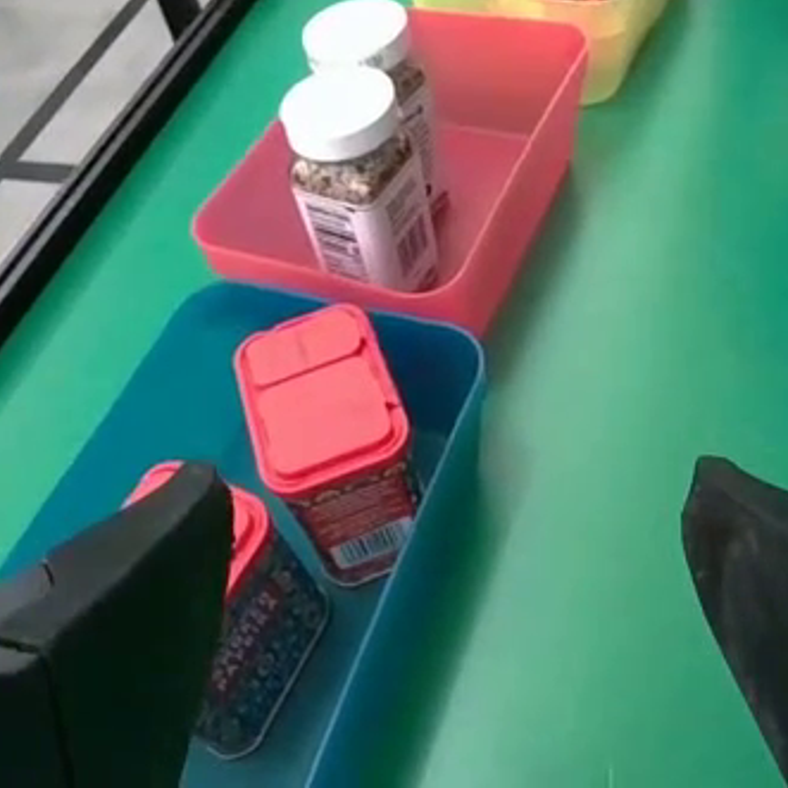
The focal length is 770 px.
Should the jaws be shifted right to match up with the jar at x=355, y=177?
No.
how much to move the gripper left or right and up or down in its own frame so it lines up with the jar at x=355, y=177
0.02 m to the left; 0.02 m up.
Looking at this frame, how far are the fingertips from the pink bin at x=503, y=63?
Approx. 0.37 m.
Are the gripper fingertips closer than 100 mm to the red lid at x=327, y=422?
No.
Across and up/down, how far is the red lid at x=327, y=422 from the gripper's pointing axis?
0.03 m to the left; 0.05 m down.
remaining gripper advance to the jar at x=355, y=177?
Approx. 0.22 m.
